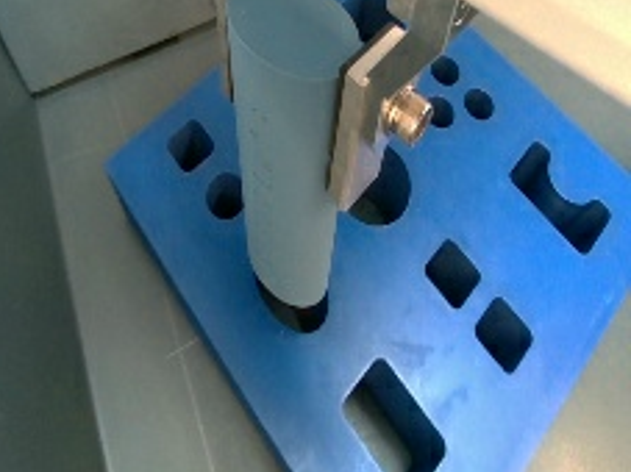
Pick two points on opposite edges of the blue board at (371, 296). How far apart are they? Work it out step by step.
True span ≈ 23.8 cm
Edge pixels: (233, 386), (600, 150)
Apparent span = √((600 − 233)² + (386 − 150)²) = 436 px
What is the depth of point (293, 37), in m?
0.120
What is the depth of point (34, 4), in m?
0.306
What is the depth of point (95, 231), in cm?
28.6
